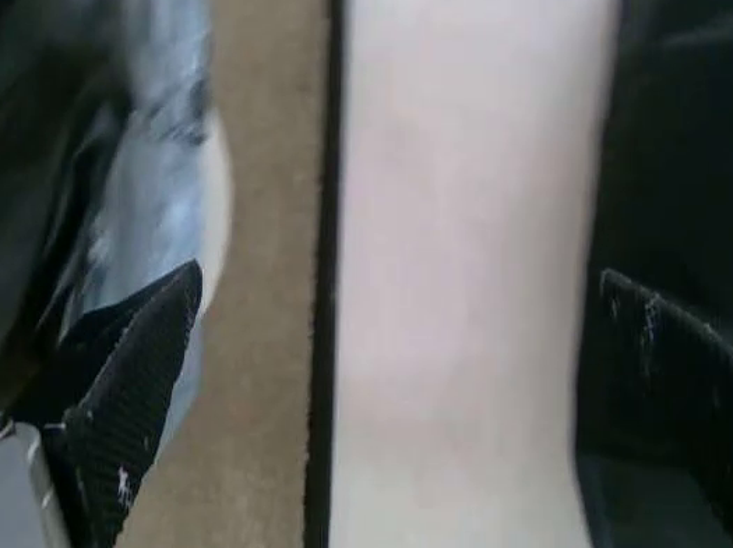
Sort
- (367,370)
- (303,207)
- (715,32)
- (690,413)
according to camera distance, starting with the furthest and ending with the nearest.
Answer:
(303,207), (367,370), (715,32), (690,413)

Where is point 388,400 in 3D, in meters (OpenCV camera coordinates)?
(0.021, 0.093, 0.445)

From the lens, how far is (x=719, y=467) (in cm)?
8.6

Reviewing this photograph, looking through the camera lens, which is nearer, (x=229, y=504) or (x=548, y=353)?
(x=548, y=353)

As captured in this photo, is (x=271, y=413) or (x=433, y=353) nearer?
(x=433, y=353)

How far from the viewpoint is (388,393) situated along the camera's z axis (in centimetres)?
44.6

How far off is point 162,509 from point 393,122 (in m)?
0.396

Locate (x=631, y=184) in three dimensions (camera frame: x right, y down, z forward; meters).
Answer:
(0.118, -0.030, 0.205)

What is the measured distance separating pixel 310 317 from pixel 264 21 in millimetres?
287

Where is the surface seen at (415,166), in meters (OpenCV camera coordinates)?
(0.047, -0.078, 0.438)

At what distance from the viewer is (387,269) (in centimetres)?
46.4

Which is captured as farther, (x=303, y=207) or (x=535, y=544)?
(x=303, y=207)

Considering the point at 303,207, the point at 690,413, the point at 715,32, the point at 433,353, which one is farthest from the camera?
the point at 303,207

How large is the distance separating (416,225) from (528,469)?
189 mm

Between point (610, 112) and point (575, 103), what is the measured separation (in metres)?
0.076

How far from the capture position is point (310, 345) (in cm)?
57.7

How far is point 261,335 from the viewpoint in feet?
1.792

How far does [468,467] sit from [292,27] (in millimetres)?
456

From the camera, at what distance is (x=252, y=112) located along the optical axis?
0.549m

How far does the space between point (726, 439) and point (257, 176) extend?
520 mm

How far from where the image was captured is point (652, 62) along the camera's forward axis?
21.9cm

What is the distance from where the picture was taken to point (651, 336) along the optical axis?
104 millimetres

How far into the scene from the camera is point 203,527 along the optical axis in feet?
1.640
